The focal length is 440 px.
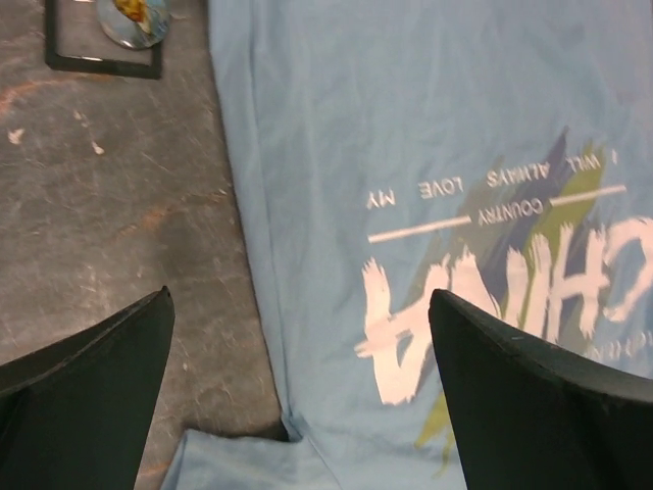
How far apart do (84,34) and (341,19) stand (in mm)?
184

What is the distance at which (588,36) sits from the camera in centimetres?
43.1

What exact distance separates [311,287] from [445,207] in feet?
0.44

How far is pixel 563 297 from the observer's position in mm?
416

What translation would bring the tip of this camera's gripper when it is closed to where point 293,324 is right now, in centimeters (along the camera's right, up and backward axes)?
(-1.6, -3.9, -17.5)

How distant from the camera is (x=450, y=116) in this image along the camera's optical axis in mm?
375

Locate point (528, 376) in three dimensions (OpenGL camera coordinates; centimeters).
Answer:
(3.8, -2.5, -8.5)

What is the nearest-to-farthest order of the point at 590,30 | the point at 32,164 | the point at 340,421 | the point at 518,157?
1. the point at 32,164
2. the point at 340,421
3. the point at 518,157
4. the point at 590,30

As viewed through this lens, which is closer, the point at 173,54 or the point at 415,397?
the point at 173,54

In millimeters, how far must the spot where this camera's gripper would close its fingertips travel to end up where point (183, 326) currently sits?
180

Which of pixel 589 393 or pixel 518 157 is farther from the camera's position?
pixel 518 157

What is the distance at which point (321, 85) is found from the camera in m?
0.33

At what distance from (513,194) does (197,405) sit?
31.4 centimetres

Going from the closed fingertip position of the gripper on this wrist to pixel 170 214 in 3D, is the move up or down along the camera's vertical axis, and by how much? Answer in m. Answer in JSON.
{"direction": "up", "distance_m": 0.040}

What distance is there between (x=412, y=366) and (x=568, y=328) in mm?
167

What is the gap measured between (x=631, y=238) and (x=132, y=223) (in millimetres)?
456

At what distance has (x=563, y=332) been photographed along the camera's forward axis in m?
0.42

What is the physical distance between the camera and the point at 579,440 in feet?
0.23

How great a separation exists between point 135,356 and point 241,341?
8.13 inches

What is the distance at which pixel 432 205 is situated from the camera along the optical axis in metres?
0.37

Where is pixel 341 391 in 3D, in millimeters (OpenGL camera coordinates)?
(11, -112, -337)

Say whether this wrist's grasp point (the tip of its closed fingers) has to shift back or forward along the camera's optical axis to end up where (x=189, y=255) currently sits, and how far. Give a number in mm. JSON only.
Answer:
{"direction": "forward", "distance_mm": 153}

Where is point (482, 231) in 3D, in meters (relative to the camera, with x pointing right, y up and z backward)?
(0.133, 0.012, -0.384)

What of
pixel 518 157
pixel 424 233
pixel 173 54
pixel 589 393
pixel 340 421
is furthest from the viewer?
pixel 518 157

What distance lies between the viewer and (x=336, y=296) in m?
0.34

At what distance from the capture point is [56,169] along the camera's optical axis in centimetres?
27.4

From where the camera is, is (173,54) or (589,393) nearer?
(589,393)
